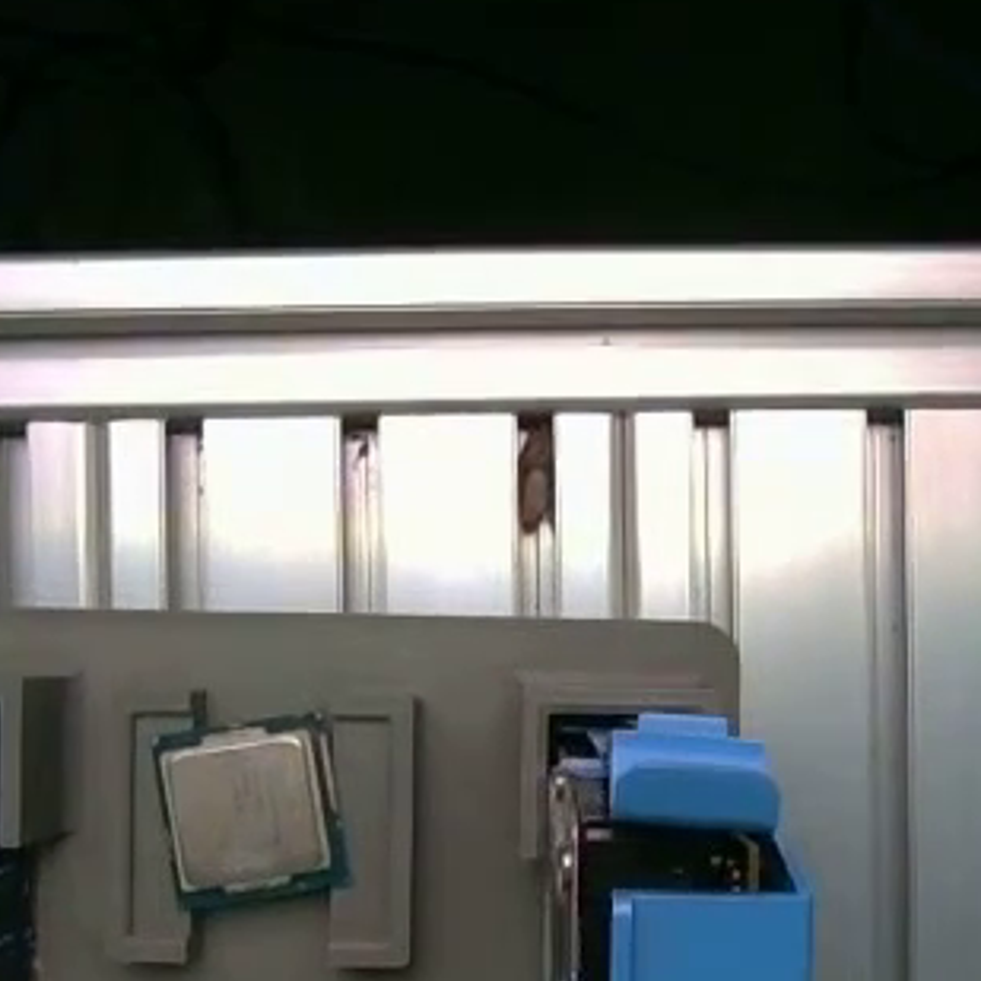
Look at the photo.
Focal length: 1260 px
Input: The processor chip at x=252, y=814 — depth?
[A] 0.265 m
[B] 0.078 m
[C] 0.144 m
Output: A
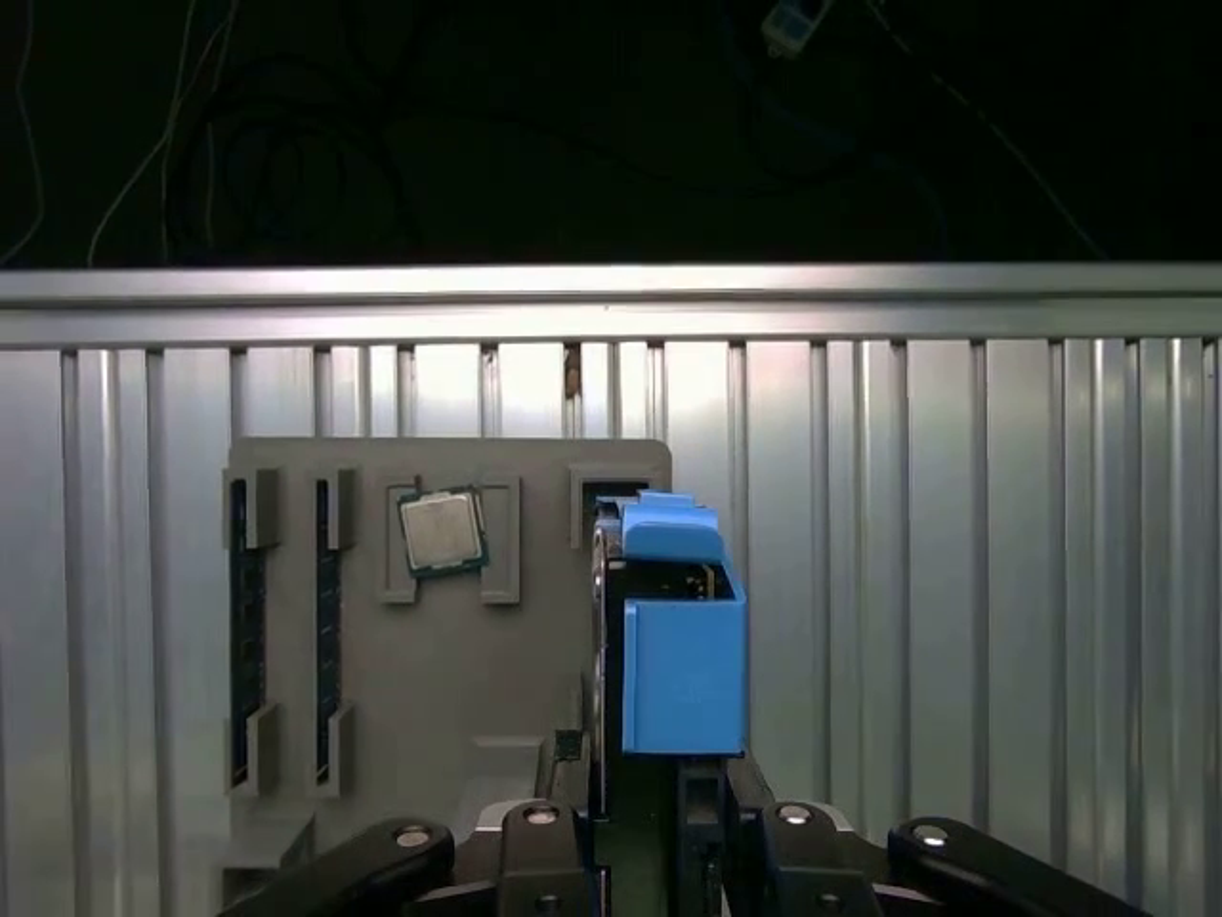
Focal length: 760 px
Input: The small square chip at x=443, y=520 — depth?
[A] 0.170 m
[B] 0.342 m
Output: B
